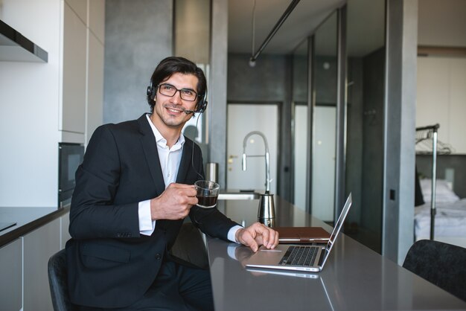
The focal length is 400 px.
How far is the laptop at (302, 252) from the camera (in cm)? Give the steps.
Endpoints: (244, 266), (352, 199)
Actual size: about 42.2 cm
Size in pixels = sqrt((352 - 244)^2 + (266 - 199)^2) = 127 px
Depth = focal length * actual size / size in pixels = 400 * 42.2 / 127 = 132.9 cm
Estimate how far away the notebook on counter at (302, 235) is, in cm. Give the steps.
Endpoints: (278, 234), (330, 234)
Actual size: about 22.2 cm
Size in pixels = 330 - 278 = 52 px
Depth = focal length * actual size / size in pixels = 400 * 22.2 / 52 = 170.8 cm
